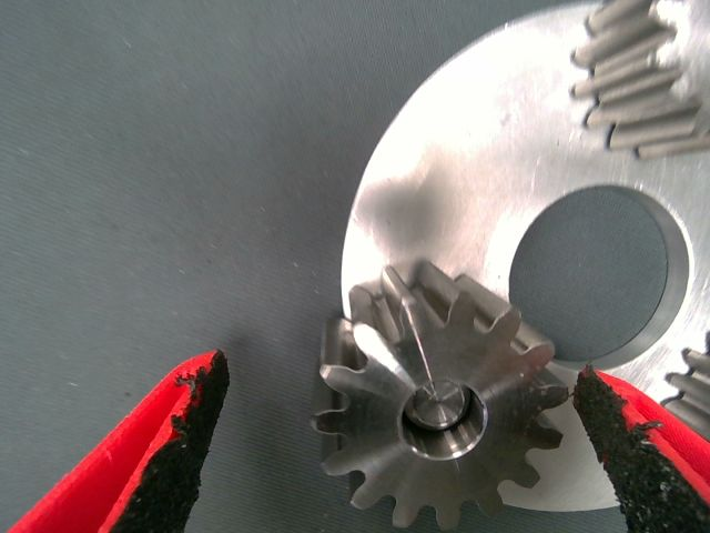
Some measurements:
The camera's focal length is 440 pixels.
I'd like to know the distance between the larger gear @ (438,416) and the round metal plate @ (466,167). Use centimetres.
5.9 cm
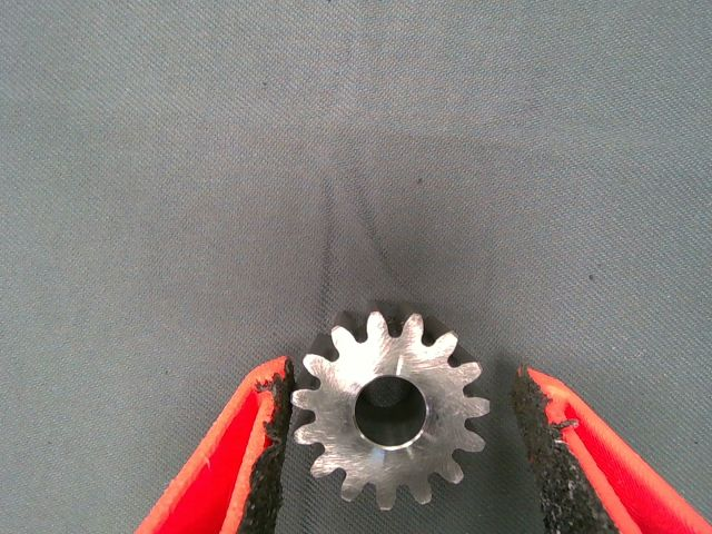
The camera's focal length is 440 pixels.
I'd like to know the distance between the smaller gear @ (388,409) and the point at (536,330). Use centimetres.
4.5 cm
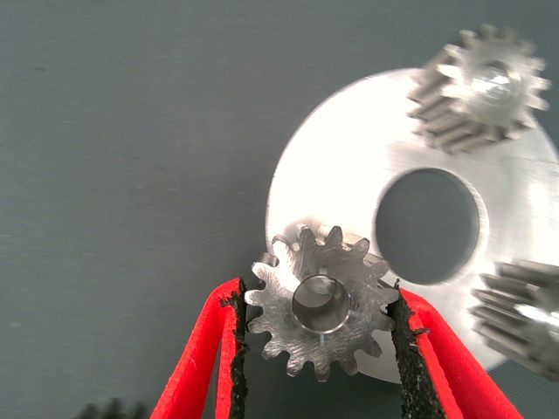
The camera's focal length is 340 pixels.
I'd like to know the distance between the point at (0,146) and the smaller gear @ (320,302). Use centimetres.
14.6 cm
